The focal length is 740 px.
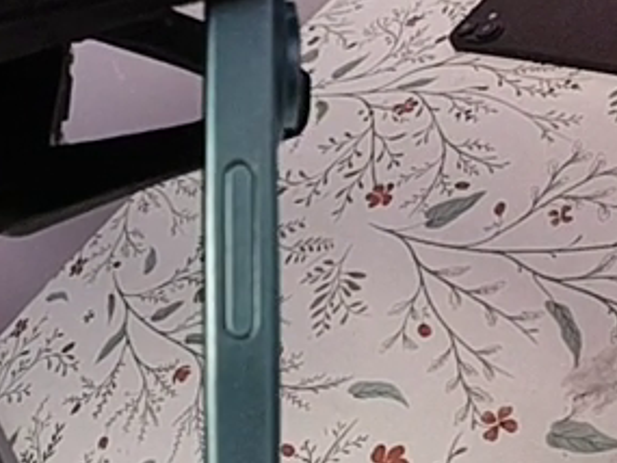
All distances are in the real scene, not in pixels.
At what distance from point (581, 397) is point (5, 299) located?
19.72 inches

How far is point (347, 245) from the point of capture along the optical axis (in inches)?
15.06

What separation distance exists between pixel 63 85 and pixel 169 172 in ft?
0.11

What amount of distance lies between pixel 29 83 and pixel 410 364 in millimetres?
201

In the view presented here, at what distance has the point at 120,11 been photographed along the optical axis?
2.66 inches

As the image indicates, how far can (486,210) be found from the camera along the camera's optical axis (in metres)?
0.34

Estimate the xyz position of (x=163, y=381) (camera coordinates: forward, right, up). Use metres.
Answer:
(0.382, -0.077, -0.080)

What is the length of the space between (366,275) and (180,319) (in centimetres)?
11.8

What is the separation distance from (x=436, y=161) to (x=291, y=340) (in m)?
0.12

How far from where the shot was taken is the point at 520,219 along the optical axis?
329mm

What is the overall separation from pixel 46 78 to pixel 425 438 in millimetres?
194

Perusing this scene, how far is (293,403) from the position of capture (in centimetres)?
32.4

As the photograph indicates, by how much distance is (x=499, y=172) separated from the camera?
1.176 ft

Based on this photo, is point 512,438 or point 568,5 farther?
point 568,5

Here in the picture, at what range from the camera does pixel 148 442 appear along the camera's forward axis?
1.159 feet

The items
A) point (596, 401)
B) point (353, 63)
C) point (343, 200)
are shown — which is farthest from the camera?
point (353, 63)

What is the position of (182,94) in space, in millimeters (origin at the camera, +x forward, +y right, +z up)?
(647, -111, 124)

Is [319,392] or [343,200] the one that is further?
[343,200]

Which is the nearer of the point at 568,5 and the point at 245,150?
the point at 245,150

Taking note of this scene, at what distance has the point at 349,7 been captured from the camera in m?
0.59

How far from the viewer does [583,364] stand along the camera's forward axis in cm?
26.0

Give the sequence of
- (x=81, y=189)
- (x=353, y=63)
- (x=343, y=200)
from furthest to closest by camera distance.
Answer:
(x=353, y=63)
(x=343, y=200)
(x=81, y=189)

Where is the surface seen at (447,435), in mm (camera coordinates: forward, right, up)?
(270, 54, -77)
